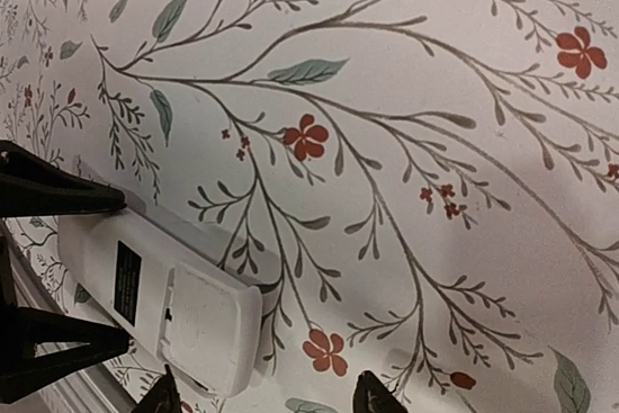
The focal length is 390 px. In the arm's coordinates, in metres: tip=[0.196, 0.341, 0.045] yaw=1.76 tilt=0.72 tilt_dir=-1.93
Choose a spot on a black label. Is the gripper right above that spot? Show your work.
Black label: at (127, 259)
Spot straight below the gripper: (331, 338)
Gap right in the picture ≈ -0.086 m
Gap up in the picture ≈ 0.019 m
Picture right, in the arm's axes = (cos(yaw), sin(yaw)) = (cos(1.76), sin(1.76)) = (-0.188, 0.982)
Picture up, in the arm's axes = (-sin(yaw), cos(yaw)) = (-0.982, -0.188)
Move = gap right · picture right + gap up · picture up = -0.086 · (-0.188, 0.982) + 0.019 · (-0.982, -0.188) = (-0.002, -0.088) m
New position = tip + move = (0.196, 0.341) + (-0.002, -0.088) = (0.194, 0.253) m
Distance to move = √((-0.002)² + (-0.088)²) = 0.088 m
Lined up (within 0.02 m)? 0.088 ≥ 0.02, so no
